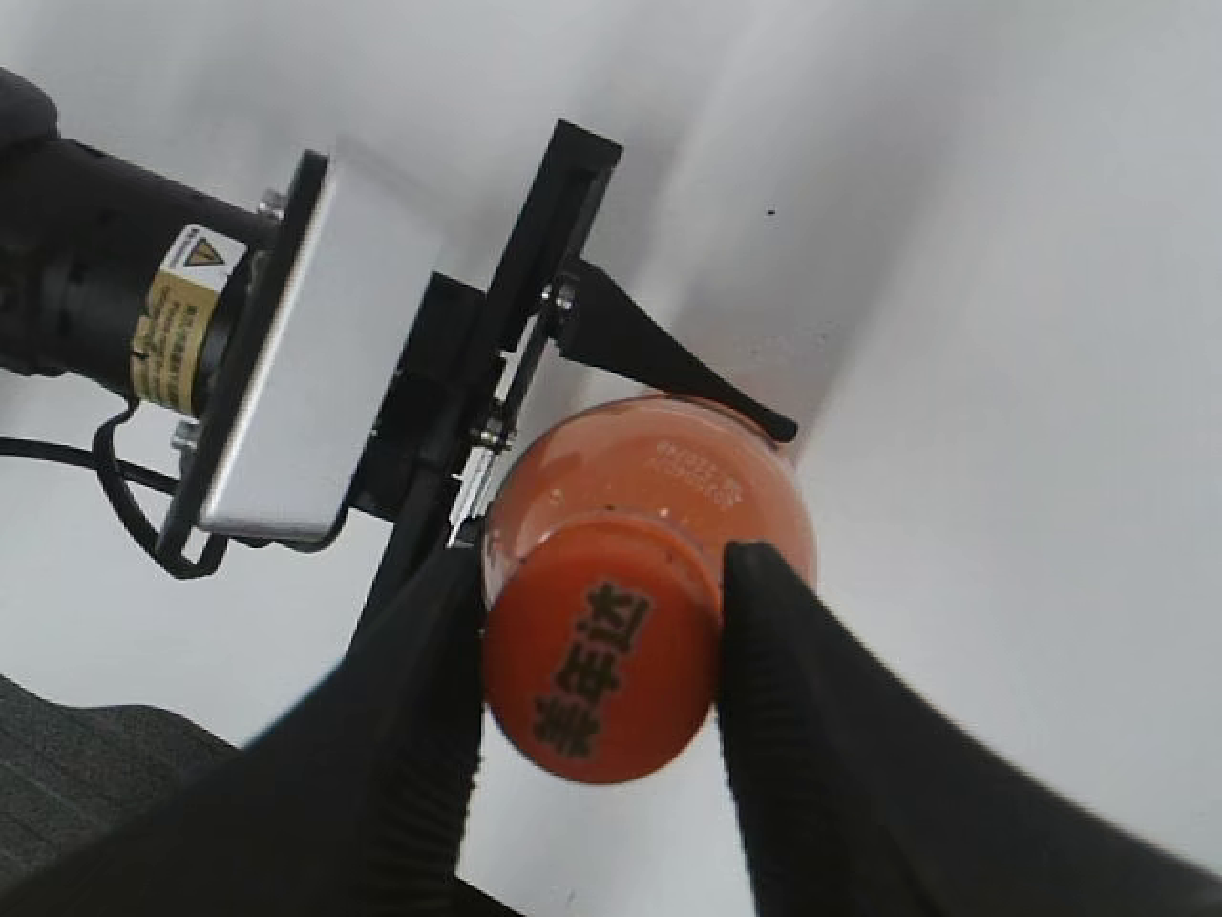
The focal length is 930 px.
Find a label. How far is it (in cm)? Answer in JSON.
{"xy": [188, 285], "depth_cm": 22.4}
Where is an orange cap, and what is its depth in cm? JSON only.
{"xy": [604, 625], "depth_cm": 11.0}
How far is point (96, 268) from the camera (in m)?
0.224
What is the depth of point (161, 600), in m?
0.388
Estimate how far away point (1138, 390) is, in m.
0.322
